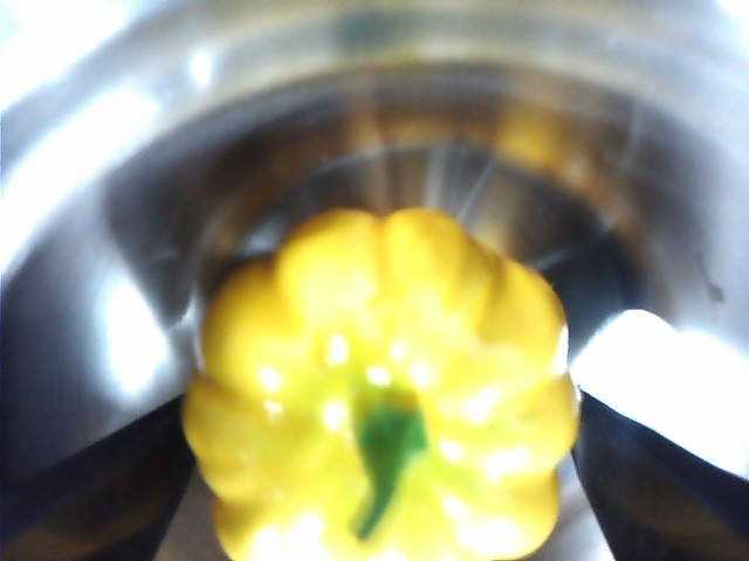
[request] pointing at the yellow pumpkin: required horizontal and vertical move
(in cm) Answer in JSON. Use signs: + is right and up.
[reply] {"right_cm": -0.1, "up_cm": 3.0}
